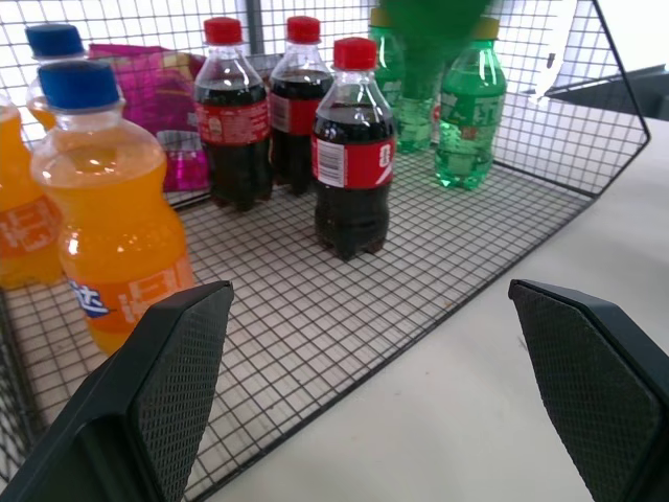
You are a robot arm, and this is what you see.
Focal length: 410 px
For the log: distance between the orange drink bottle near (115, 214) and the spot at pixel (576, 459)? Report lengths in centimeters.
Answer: 19.1
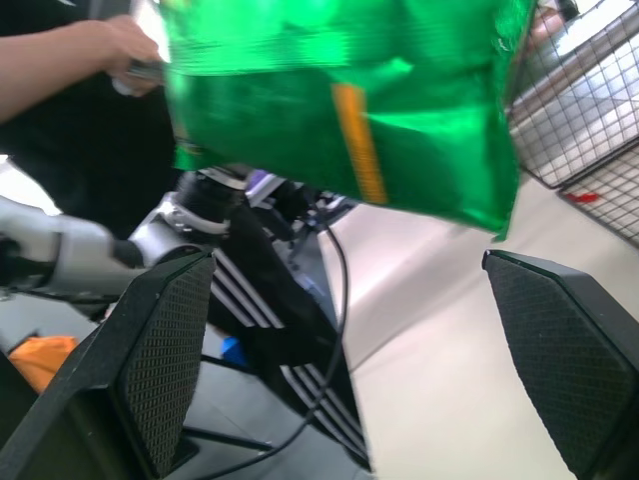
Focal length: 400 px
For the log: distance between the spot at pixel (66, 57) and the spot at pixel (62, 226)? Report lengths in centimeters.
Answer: 29.6
